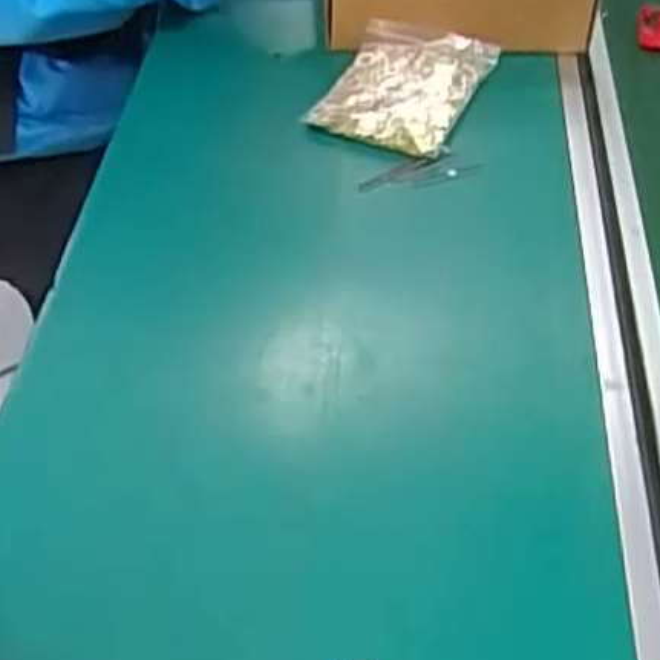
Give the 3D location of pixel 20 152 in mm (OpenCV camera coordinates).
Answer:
(-271, -154, 930)

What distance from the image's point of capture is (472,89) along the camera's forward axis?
2.464 feet

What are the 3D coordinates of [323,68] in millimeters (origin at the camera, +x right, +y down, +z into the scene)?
(-4, -188, 764)

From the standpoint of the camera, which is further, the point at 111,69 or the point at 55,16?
the point at 111,69

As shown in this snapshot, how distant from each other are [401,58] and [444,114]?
76 millimetres

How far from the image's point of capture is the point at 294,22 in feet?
2.792

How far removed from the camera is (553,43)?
31.03 inches

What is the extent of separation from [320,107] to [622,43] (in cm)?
28.0

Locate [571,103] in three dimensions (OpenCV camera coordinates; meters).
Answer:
(0.168, -0.156, 0.726)

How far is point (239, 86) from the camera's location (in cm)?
74.2

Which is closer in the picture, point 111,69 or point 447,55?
point 447,55

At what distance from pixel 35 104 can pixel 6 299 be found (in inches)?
29.38

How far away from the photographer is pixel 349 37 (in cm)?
79.7

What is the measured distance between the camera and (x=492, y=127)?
0.719m

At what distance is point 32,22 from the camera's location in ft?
2.608

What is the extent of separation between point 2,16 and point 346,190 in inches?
12.23

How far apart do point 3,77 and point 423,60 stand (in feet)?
1.253

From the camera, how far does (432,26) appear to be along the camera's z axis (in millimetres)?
779

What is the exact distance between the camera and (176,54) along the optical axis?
0.786m

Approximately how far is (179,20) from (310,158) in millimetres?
210
